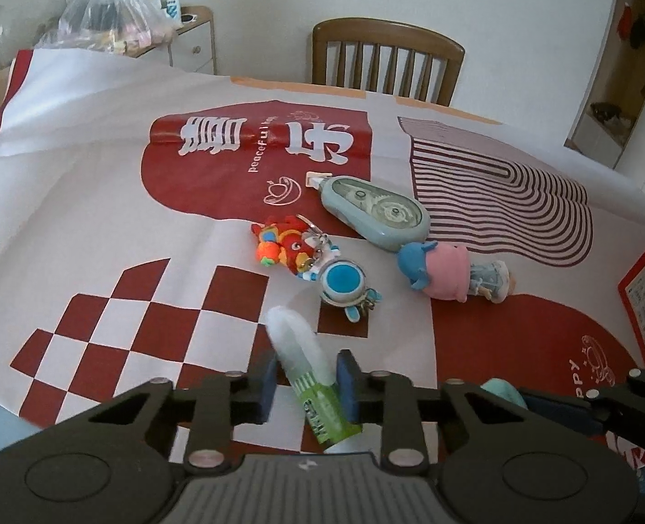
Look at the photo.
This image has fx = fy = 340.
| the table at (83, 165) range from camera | 26.8cm. |
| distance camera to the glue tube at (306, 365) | 13.9cm. |
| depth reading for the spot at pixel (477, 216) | 25.1cm. |
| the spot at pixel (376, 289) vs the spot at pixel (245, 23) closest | The spot at pixel (376, 289). |
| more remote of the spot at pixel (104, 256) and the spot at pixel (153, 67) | The spot at pixel (153, 67). |
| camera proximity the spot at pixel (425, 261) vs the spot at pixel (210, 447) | The spot at pixel (210, 447). |
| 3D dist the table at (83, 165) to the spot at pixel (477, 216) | 36.6cm. |
